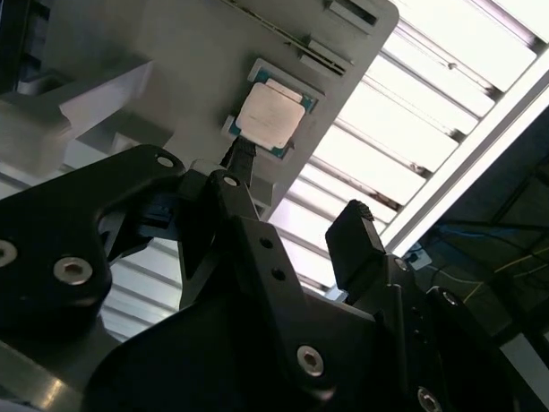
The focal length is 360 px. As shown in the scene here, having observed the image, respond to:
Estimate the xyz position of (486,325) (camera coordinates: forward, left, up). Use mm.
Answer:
(1561, -943, -532)

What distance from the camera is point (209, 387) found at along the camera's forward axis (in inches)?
2.40

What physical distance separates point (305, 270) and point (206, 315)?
30.4cm

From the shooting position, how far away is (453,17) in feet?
0.814

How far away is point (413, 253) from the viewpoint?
52.88 inches

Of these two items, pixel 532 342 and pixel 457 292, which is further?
pixel 457 292

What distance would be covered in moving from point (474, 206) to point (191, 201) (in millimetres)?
1334

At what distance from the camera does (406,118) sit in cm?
28.6

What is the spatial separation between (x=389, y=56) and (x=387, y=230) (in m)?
0.158

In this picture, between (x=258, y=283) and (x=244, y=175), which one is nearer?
(x=258, y=283)

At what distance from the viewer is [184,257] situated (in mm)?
109

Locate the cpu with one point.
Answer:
(270, 118)

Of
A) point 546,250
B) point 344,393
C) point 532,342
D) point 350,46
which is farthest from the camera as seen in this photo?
point 546,250

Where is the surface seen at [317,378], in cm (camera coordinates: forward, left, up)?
(6.2, -0.8, -3.0)

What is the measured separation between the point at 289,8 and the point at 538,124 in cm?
116.7

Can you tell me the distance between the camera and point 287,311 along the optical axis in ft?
0.237

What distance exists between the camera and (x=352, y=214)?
15.0 cm

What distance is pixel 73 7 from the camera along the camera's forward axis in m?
0.246
